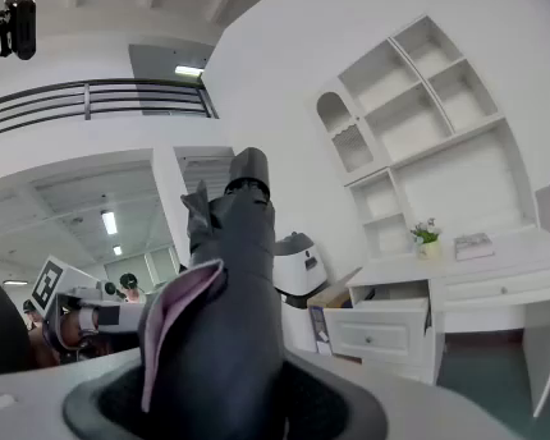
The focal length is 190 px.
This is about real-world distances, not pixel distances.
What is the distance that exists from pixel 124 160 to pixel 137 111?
0.943 meters

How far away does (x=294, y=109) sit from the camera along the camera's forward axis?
1765 millimetres

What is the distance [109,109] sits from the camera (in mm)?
1717

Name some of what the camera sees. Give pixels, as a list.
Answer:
- umbrella [224, 310]

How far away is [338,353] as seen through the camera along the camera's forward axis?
769 mm

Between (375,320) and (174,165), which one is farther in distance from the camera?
(174,165)

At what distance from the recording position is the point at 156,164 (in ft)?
5.656

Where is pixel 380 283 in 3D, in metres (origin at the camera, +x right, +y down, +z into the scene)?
(0.510, 0.278, 0.873)

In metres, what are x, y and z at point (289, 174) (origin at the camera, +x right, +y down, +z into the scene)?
(0.148, -0.440, 1.929)

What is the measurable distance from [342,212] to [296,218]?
47.1cm

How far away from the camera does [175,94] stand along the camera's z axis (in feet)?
8.003

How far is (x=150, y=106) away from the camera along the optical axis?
2.110m

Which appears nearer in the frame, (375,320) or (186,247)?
(375,320)

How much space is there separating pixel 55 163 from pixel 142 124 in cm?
98.5

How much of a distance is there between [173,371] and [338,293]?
3.915 feet

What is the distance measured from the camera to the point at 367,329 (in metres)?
0.668

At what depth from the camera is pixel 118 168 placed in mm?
1946

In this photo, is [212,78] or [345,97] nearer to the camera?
[345,97]
